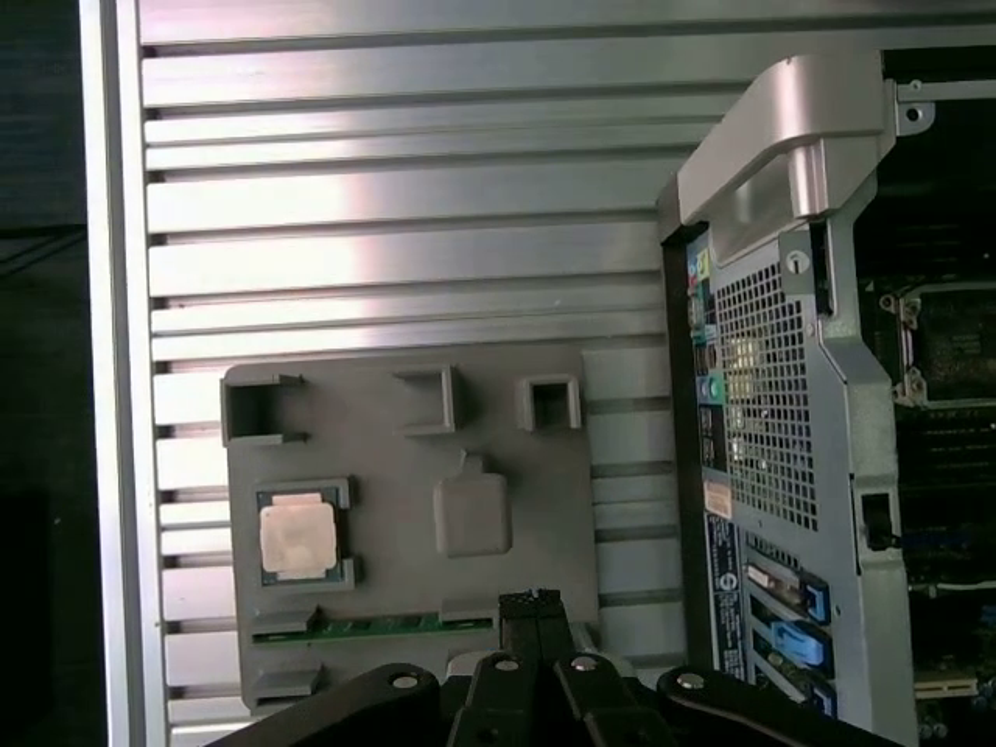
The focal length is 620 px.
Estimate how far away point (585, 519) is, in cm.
37.7
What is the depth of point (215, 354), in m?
0.382
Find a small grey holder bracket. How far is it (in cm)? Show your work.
Location: (548, 400)
Endpoints: (517, 405), (579, 401)
Size in the image = √((579 − 517)² + (405 − 401)²) = 62 px
Real size ≈ 3.4 cm
Depth = focal length × real size ÷ size in the image = 620 × 3.4 ÷ 62 = 34.0 cm
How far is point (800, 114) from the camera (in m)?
0.220
